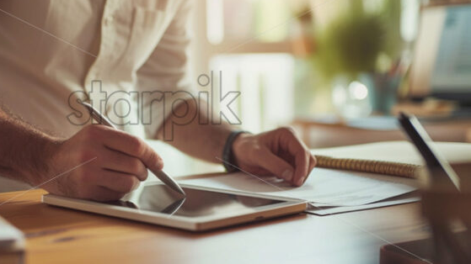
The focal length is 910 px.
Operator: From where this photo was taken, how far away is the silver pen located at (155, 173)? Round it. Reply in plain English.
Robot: Roughly 0.98 meters.
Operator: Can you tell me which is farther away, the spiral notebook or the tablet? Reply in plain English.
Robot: Probably the spiral notebook.
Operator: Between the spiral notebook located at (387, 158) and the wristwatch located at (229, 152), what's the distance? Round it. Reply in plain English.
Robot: Around 0.21 meters.
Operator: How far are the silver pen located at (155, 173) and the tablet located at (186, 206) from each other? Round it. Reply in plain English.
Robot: roughly 0.10 meters
